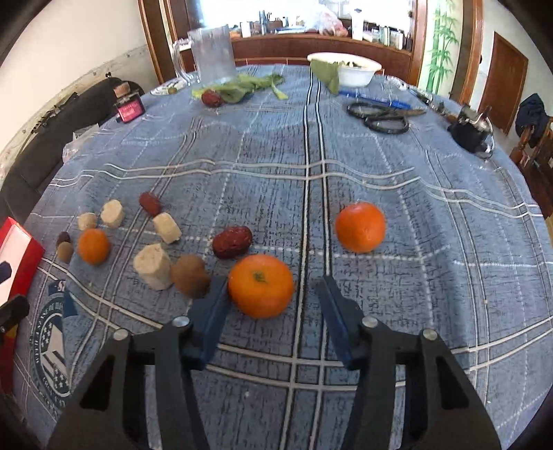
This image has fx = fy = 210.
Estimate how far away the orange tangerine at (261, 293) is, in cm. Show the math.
Actual size ≈ 3.4 cm
Opposite edges: (256, 254), (265, 318)
Apparent size = √((265 - 256)² + (318 - 254)²) = 65 px
Depth = focal length · actual size / apparent size = 210 · 3.4 / 65 = 11.0 cm
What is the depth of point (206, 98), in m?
0.292
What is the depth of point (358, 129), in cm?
22.8
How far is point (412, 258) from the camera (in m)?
0.129
